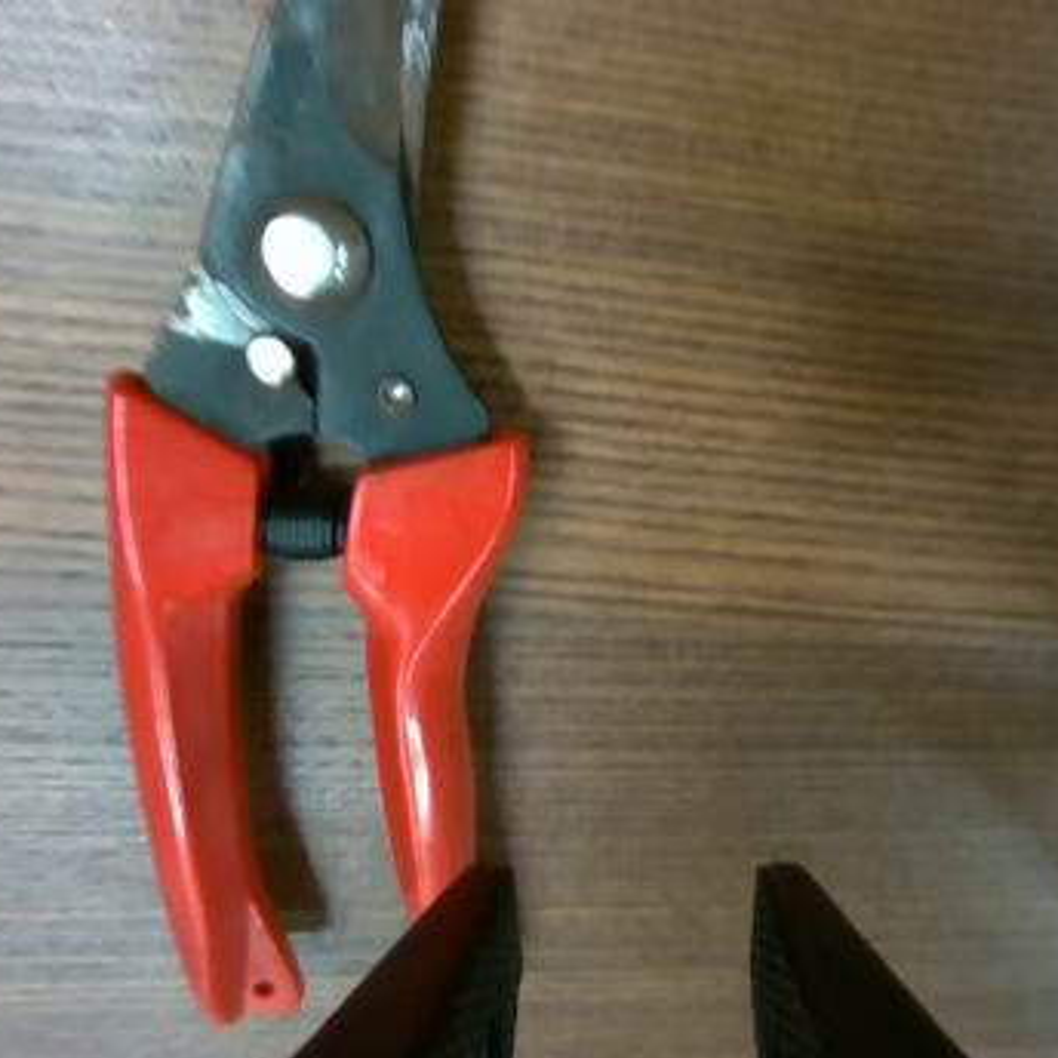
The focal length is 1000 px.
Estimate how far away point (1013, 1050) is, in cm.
18.7
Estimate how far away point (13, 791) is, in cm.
15.0
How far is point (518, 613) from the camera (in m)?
0.146
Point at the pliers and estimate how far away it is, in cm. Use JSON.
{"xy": [296, 358], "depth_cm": 11.9}
